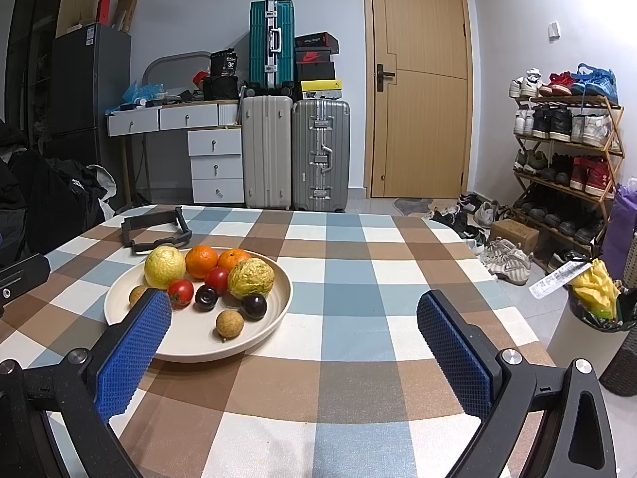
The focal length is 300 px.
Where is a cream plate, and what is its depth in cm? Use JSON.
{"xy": [182, 341], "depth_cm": 23.8}
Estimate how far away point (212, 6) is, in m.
1.88
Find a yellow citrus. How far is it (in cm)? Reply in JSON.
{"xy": [164, 266], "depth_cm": 29.8}
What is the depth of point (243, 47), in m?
1.99
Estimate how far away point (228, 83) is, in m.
1.70
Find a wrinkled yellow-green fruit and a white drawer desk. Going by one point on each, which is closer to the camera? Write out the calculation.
Wrinkled yellow-green fruit: at (250, 277), depth ≈ 28.4 cm
White drawer desk: at (203, 150), depth ≈ 176.2 cm
Compare the depths: 28.4 < 176.2
Closer: wrinkled yellow-green fruit
